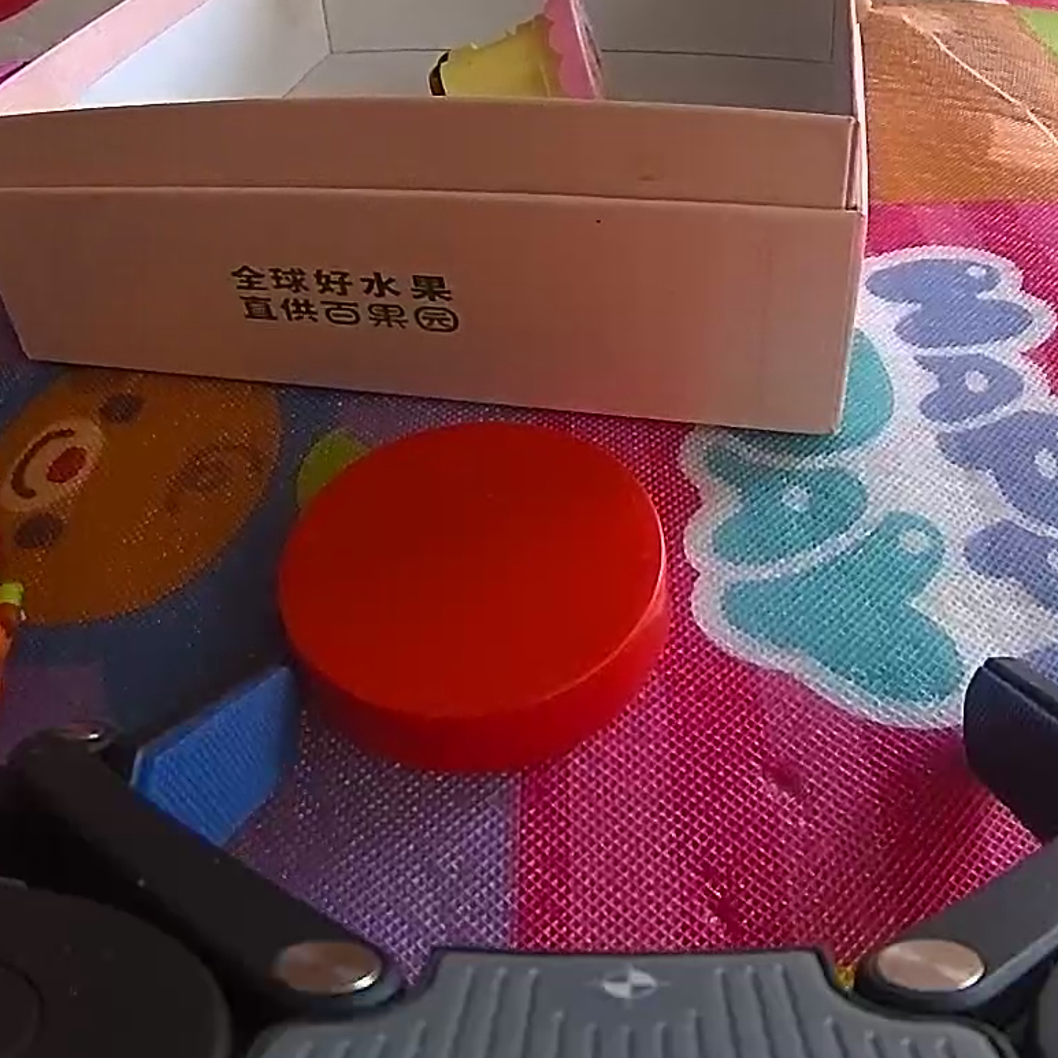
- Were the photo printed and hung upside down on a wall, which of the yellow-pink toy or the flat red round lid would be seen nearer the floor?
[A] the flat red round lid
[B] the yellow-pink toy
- B
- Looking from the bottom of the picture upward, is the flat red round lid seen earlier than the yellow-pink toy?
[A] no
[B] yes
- B
